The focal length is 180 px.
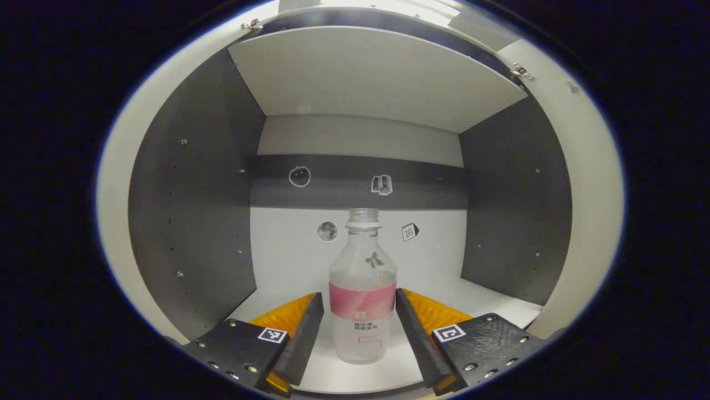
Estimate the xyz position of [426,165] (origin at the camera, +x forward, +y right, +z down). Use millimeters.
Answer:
(386, 167, -99)

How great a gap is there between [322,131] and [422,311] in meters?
0.388

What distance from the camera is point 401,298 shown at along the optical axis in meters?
0.137

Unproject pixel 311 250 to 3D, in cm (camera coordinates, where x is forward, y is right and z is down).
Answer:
(33.2, -8.8, 10.6)

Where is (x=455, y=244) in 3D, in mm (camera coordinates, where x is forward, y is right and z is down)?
(391, 255, 121)

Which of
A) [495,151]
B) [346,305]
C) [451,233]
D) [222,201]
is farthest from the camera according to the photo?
[451,233]

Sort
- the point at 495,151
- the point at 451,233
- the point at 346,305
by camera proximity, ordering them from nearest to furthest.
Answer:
the point at 346,305
the point at 495,151
the point at 451,233

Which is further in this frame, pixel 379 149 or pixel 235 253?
pixel 379 149

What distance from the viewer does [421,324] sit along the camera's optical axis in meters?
0.090

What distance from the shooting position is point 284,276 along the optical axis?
31.9 cm

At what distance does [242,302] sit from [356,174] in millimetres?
372

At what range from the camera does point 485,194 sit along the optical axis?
1.115 feet

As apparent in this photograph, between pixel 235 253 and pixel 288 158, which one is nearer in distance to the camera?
pixel 235 253

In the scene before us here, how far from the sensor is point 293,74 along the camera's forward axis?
21.8 centimetres

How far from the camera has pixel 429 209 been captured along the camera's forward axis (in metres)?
0.380

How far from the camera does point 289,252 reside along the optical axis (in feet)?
1.067

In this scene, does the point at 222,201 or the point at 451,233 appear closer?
the point at 222,201

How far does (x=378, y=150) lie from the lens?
37.0 cm

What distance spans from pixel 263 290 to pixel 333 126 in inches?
17.30

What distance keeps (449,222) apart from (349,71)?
1.389 feet

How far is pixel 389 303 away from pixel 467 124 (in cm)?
48.2

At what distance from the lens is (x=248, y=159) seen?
0.950ft
